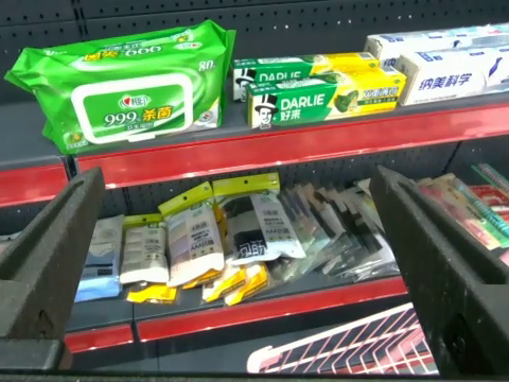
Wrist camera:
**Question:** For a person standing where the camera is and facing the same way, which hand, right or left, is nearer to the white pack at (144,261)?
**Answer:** left

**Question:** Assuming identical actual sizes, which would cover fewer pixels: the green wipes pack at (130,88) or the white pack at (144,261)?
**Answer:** the white pack

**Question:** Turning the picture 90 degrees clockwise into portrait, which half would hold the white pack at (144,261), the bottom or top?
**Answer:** top

